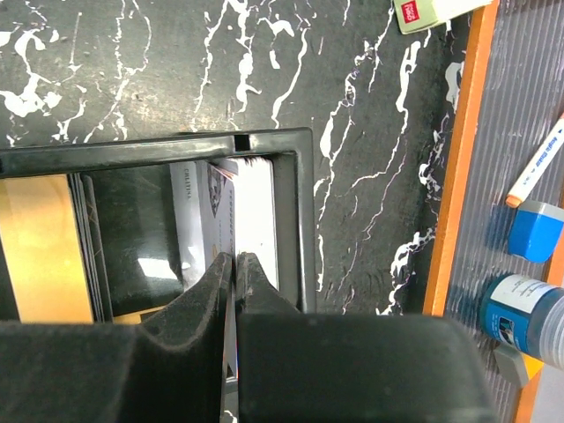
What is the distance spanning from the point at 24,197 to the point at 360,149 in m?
0.215

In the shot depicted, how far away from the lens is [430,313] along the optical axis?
1.046 ft

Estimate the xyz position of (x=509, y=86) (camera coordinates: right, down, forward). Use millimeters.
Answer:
(186, -102, 326)

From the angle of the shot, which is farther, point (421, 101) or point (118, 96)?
point (421, 101)

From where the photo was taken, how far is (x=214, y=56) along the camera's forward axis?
8.73 inches

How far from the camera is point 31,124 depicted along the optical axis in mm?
184

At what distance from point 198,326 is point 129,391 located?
41 mm

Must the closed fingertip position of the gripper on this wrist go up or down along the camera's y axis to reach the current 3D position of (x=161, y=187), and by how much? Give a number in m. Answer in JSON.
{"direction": "up", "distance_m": 0.033}

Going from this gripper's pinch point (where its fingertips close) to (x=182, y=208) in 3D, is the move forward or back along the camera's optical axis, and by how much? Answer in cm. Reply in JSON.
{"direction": "forward", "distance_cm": 6.6}

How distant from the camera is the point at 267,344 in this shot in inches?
1.27

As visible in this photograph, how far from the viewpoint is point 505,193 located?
1.155 ft

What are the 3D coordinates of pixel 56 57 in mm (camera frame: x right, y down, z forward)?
(-113, -78, 184)

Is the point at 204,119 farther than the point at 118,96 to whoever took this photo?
Yes

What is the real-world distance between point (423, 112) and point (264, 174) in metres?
0.185

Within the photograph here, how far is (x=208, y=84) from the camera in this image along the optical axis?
0.223m

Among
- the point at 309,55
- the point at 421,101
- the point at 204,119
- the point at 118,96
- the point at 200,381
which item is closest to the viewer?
the point at 200,381

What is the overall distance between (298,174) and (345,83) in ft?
0.409

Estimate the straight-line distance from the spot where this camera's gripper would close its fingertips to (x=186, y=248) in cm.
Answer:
8.2

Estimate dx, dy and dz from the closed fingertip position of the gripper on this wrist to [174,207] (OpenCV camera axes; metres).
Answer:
(-0.046, -0.021, 0.074)

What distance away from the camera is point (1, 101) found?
17.6 cm

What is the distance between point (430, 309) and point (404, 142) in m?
0.137

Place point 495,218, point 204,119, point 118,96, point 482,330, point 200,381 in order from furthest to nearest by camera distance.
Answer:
1. point 482,330
2. point 495,218
3. point 204,119
4. point 118,96
5. point 200,381

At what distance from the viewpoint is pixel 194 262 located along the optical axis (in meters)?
0.217

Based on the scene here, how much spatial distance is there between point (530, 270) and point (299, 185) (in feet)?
1.079

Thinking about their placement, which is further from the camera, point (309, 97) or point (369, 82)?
point (369, 82)

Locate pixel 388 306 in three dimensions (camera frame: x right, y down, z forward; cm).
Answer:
(8.9, 8.0, 33.0)

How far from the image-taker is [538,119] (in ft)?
1.158
